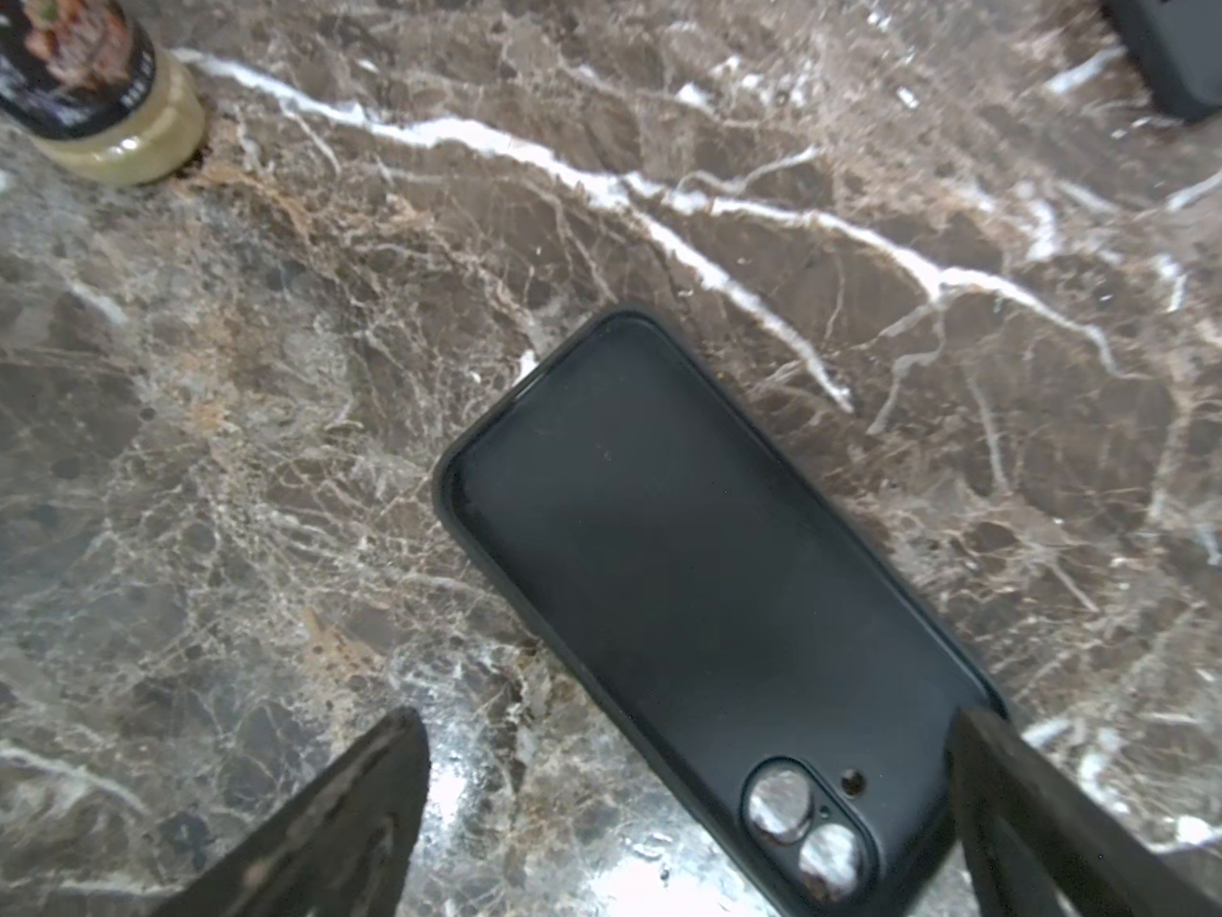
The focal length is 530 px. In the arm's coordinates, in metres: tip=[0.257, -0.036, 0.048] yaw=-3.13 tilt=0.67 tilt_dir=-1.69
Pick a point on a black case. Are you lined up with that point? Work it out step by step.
Black case: pixel (707, 594)
Going straight down, the gripper lands at: (665, 692)
Gap right in the picture ≈ 0.010 m
Gap up in the picture ≈ 0.022 m
Picture right, in the arm's axes = (cos(yaw), sin(yaw)) = (cos(-3.13), sin(-3.13)) = (-1.000, -0.012)
Picture up, in the arm's axes = (-sin(yaw), cos(yaw)) = (0.012, -1.000)
Move = gap right × picture right + gap up × picture up = 0.010 × (-1.000, -0.012) + 0.022 × (0.012, -1.000) = (-0.010, -0.022) m
Goal = tip + move = (0.257, -0.036) + (-0.010, -0.022) = (0.247, -0.058) m
Distance to move = √((-0.010)² + (-0.022)²) = 0.024 m
Lined up (within 0.02 m)? 0.024 ≥ 0.02, so no
